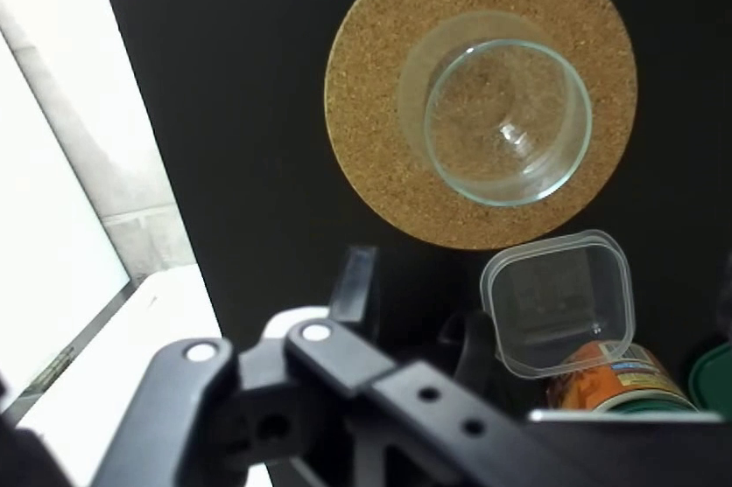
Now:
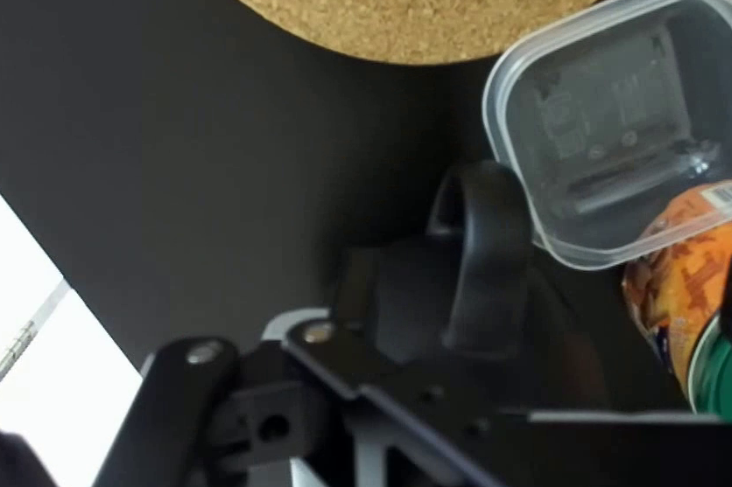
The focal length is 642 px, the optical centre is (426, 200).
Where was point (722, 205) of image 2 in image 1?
[607, 353]
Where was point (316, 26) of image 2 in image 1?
[400, 220]
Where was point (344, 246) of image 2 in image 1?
[385, 339]
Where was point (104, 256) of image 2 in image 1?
[246, 321]
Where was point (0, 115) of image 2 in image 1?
[217, 235]
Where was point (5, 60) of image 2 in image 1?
[230, 208]
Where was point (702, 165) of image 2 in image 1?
[598, 329]
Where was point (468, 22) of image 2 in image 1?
[480, 231]
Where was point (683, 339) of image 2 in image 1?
hidden
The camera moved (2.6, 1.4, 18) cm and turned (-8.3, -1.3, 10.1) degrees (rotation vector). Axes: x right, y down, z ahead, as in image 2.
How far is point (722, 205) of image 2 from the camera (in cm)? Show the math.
In image 1: (607, 353)
Lens distortion: small
With the camera's turn undone = (607, 353) rotated by (8.3, 1.3, -10.1) degrees = (635, 224)
Disparity in x = 635 - 722 = -87 px
Pixels from centre = 635 - 426 = 209 px
Depth = (focal length · move right - pixels from centre · move ahead) / disparity = (642 · 2.6 - 209 · 18) / (-87) = (1669.2 - 3762) / (-87) = -2092.8 / (-87) = 24.1 cm
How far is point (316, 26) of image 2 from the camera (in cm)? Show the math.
In image 1: (400, 220)
Lens distortion: small
With the camera's turn undone = (400, 220) rotated by (8.3, 1.3, -10.1) degrees = (410, 130)
Disparity in y = 130 - 26 = 104 px
Pixels from centre = 130 - 200 = -70 px
Depth = (focal length · move down - pixels from centre · move ahead) / disparity = (642 · 1.4 - (-70) · 18) / 104 = (898.8 - (-1260)) / 104 = 2158.8 / 104 = 20.8 cm
